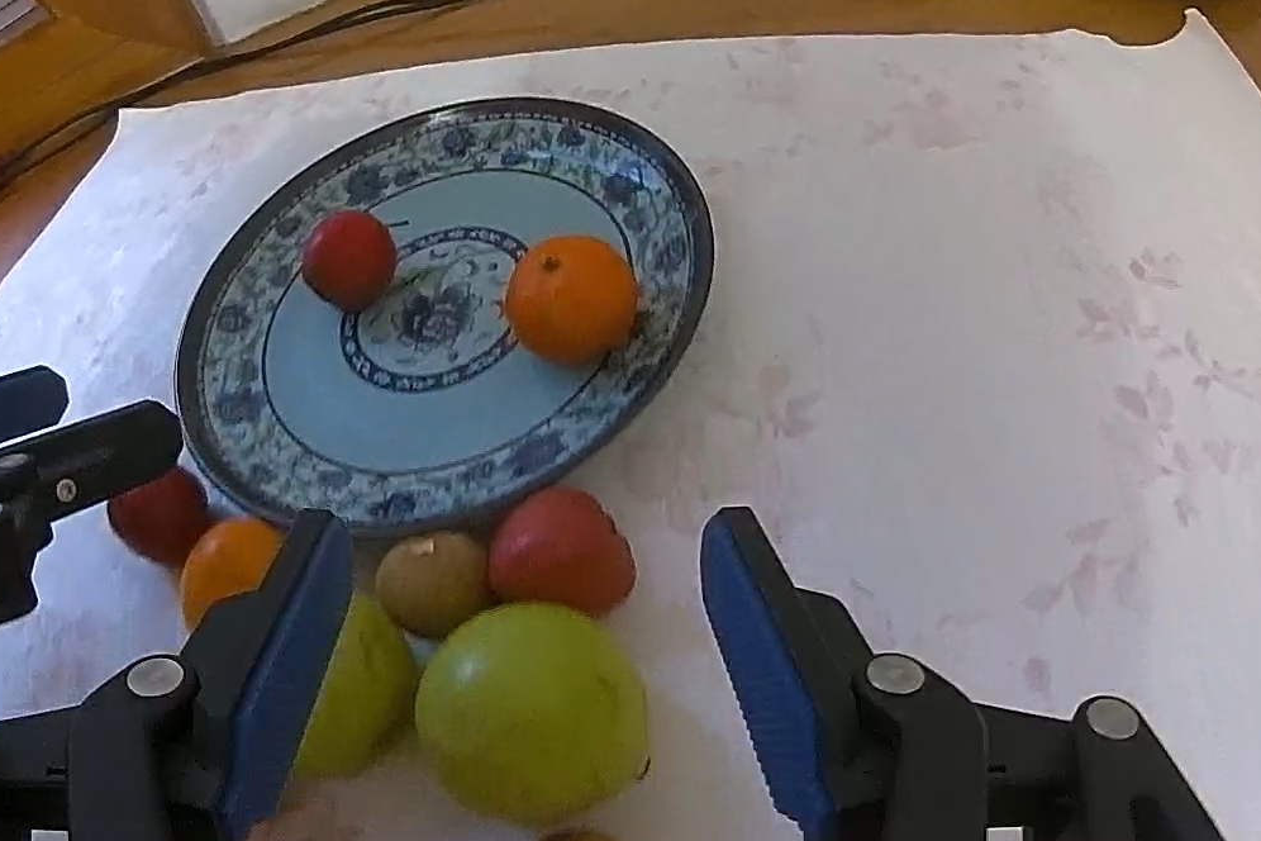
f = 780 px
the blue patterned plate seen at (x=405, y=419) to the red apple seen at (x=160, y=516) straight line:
7.7 centimeters
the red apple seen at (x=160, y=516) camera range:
19.7 centimeters
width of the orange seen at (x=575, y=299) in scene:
3.4 centimeters
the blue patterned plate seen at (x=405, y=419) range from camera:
22.2 centimeters
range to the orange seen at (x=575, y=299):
20.0 centimeters
